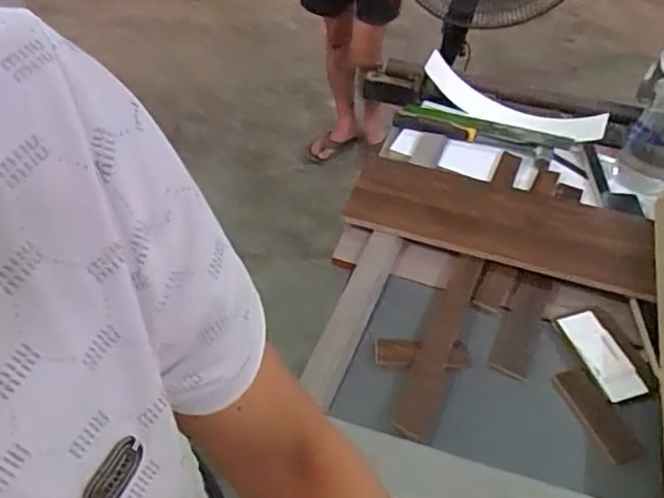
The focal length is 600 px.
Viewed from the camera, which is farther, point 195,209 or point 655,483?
point 655,483

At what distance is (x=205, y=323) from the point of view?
27.8 centimetres

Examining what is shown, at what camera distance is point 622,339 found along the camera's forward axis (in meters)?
0.777

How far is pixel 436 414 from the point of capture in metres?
0.701

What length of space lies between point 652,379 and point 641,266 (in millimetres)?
165

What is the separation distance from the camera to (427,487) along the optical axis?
2.026ft

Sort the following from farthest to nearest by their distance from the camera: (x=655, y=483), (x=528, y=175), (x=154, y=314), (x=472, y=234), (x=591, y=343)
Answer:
1. (x=528, y=175)
2. (x=472, y=234)
3. (x=591, y=343)
4. (x=655, y=483)
5. (x=154, y=314)

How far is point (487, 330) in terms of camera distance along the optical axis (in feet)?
2.589

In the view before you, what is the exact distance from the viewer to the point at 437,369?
74.5 centimetres

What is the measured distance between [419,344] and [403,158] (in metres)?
0.376

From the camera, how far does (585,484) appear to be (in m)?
0.645

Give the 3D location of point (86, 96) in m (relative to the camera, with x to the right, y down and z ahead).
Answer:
(-0.093, -0.057, 0.222)

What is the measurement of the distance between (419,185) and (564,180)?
241 millimetres

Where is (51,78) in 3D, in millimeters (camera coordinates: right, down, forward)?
(-101, -61, 211)

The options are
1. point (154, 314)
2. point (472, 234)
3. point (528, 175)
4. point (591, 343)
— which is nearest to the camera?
point (154, 314)

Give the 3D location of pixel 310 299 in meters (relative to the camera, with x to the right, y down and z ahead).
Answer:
(-0.052, 0.126, 1.483)

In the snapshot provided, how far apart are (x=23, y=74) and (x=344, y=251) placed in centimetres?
70.2

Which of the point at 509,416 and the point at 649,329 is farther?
the point at 649,329

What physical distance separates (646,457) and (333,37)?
1.866m

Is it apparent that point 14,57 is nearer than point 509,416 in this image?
Yes

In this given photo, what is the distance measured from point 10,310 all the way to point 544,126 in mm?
1011

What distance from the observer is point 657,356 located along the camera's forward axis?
2.478ft

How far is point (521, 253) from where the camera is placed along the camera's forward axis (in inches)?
33.65
